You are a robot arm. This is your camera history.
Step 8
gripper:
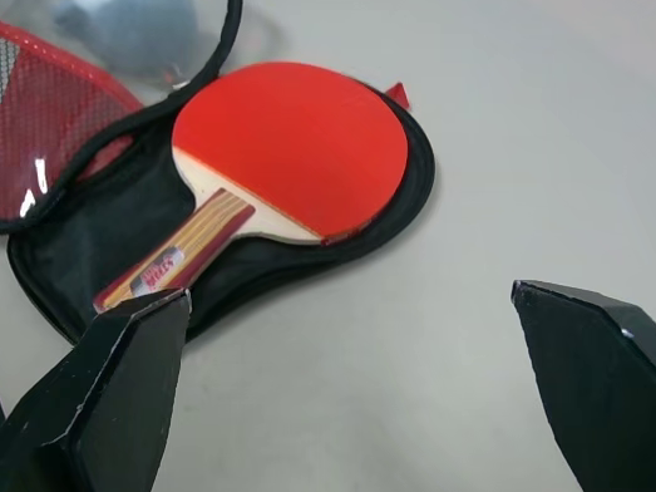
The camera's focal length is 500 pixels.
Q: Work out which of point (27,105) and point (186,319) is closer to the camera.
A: Point (186,319)
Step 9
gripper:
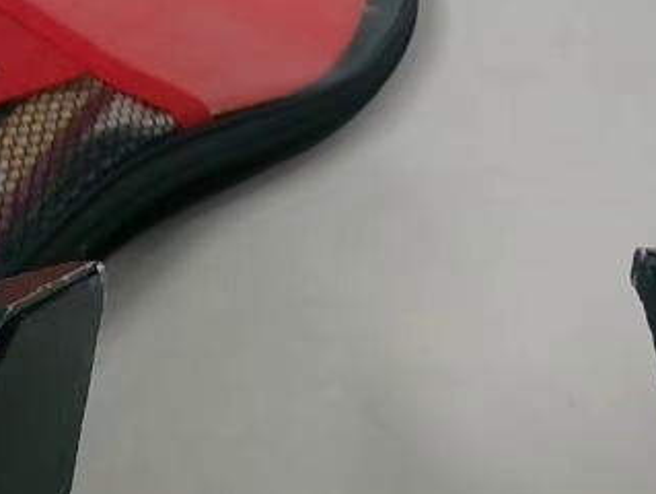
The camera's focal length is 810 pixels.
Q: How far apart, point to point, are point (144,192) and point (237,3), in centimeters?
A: Approximately 8.8 centimeters
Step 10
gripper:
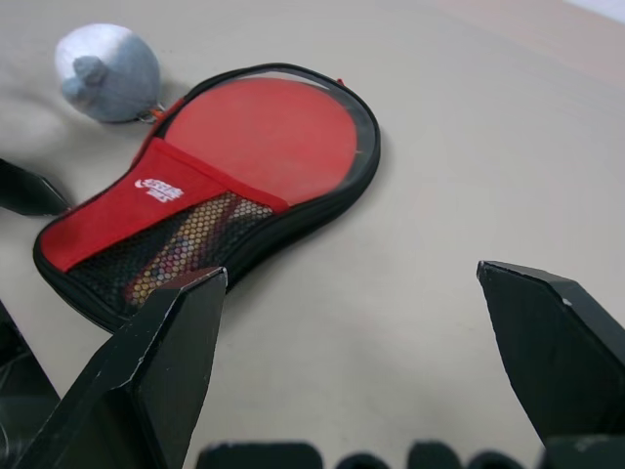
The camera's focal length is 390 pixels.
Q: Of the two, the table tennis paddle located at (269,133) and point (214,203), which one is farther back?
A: The table tennis paddle located at (269,133)
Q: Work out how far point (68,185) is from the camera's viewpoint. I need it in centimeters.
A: Approximately 27.7 centimeters
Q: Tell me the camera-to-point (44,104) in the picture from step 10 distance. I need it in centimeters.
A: Approximately 32.0 centimeters
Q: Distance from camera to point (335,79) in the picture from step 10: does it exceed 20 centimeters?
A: Yes
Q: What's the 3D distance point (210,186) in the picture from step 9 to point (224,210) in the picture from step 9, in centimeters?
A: Approximately 0.9 centimeters
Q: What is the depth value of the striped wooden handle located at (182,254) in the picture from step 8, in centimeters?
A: Approximately 24.9 centimeters
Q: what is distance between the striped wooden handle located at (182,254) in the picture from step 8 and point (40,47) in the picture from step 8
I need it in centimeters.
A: Approximately 16.1 centimeters
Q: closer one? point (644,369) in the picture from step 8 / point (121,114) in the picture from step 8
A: Point (644,369) in the picture from step 8
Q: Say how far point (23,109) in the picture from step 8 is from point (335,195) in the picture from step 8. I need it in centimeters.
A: Approximately 19.1 centimeters
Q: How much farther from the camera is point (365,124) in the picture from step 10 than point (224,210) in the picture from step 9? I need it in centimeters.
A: 6.5 centimeters
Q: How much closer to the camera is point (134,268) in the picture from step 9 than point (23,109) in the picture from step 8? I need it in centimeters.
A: 4.1 centimeters
